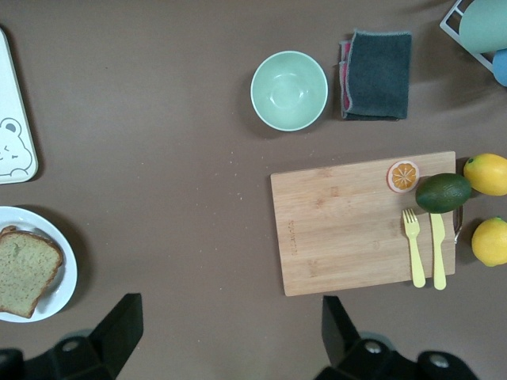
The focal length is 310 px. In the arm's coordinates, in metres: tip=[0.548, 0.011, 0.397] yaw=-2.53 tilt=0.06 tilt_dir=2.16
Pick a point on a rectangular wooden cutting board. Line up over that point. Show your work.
Rectangular wooden cutting board: at (342, 239)
Spot straight below the gripper: (247, 186)
Gap right in the picture ≈ 0.175 m
Gap up in the picture ≈ -0.099 m
Picture right, in the arm's axes = (cos(yaw), sin(yaw)) = (cos(-2.53), sin(-2.53)) = (-0.819, -0.574)
Picture up, in the arm's axes = (-sin(yaw), cos(yaw)) = (0.574, -0.819)
Move = gap right · picture right + gap up · picture up = 0.175 · (-0.819, -0.574) + (-0.099) · (0.574, -0.819) = (-0.200, -0.019) m
Target = tip + move = (0.548, 0.011) + (-0.200, -0.019) = (0.348, -0.008) m
Distance to move = √((-0.200)² + (-0.019)²) = 0.201 m
Already lined up (within 0.02 m)? 0.201 ≥ 0.02, so no
